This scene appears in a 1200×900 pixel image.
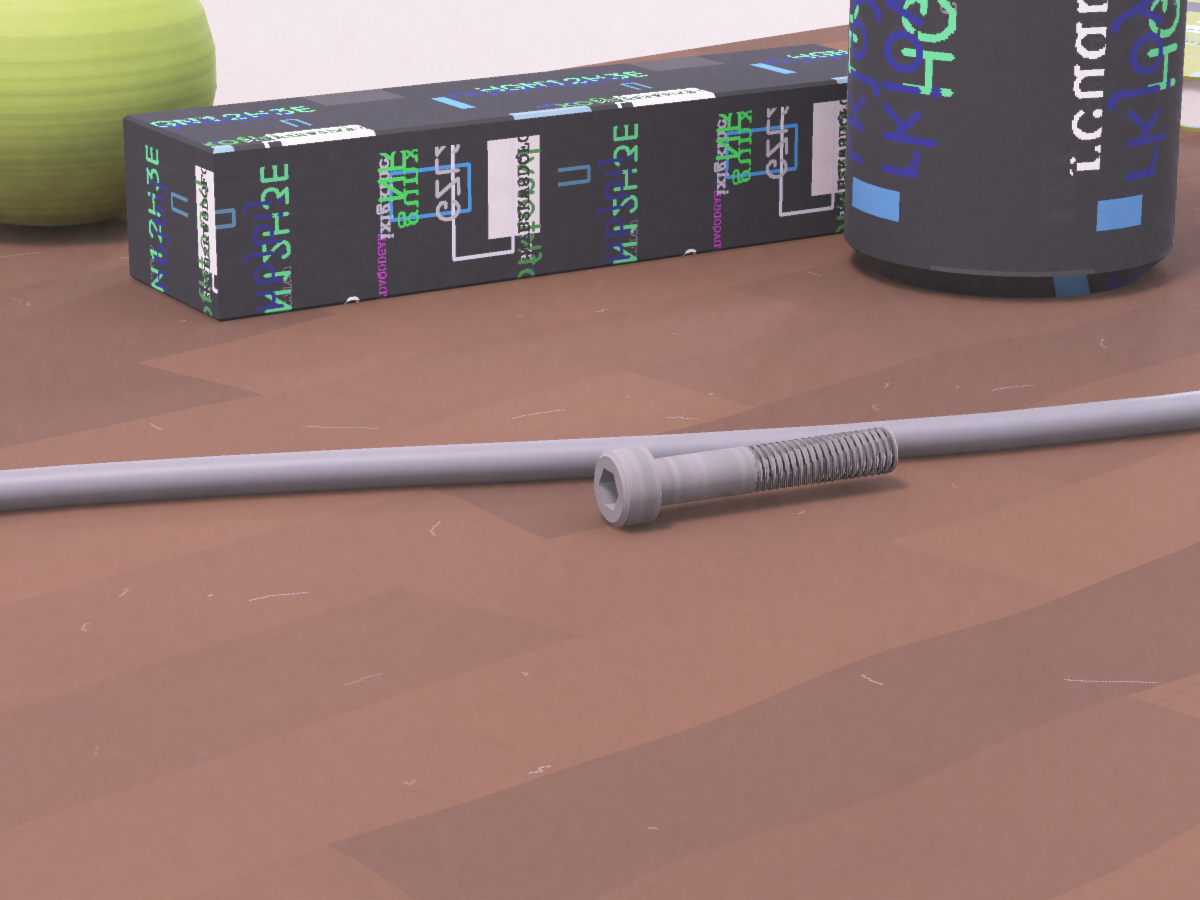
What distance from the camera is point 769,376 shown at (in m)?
0.583

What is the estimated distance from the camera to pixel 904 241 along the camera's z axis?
643mm

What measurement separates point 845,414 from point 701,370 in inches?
1.55

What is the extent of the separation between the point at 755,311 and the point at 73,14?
164mm

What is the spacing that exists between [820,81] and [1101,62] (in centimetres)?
8.1

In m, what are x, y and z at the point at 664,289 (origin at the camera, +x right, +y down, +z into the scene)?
(0.014, -0.034, 0.649)

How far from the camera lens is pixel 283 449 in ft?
1.762

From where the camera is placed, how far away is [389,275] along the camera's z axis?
64.0 centimetres

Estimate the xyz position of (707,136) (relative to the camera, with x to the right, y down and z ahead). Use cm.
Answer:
(2.3, -6.8, 67.3)

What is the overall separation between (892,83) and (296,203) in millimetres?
125

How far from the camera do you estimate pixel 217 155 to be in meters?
0.612

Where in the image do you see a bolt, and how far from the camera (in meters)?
(733, 471), 0.499 meters

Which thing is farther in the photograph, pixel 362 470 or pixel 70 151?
pixel 70 151

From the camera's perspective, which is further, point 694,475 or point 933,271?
point 933,271

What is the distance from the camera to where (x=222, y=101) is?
3.261 meters

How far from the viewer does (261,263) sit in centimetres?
62.3

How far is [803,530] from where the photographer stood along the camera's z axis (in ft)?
1.622

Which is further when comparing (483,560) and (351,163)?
(351,163)
